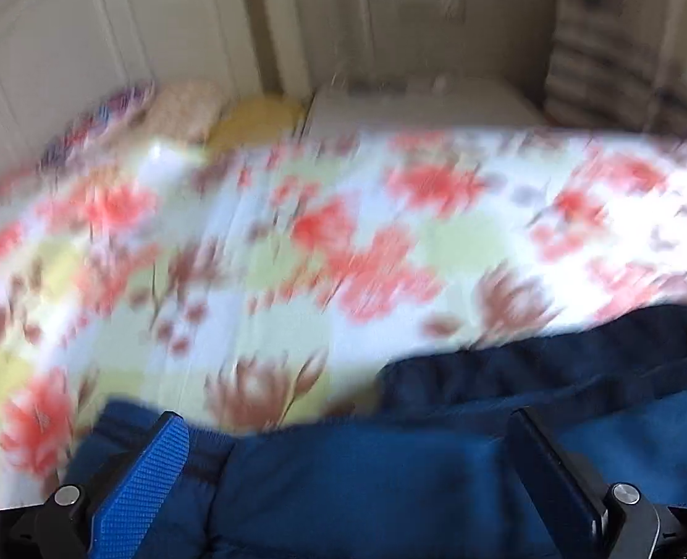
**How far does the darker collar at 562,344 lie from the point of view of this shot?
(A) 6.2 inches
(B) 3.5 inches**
(A)

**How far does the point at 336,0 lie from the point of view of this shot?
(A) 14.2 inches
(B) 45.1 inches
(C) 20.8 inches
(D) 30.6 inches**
(D)

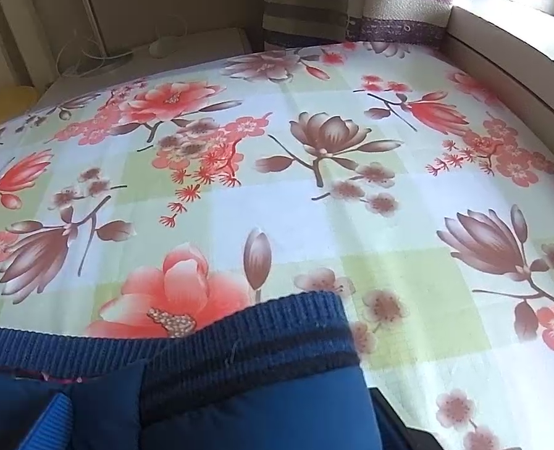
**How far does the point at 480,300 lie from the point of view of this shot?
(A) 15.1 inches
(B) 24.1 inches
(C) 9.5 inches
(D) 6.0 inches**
(D)

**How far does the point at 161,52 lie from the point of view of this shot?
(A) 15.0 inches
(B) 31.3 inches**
(B)

